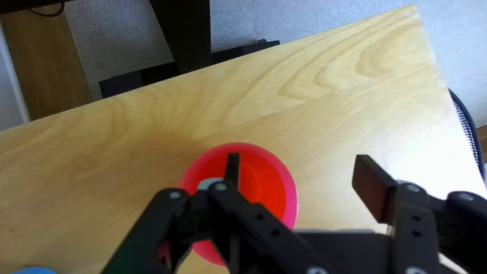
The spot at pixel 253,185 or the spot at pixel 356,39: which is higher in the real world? the spot at pixel 253,185
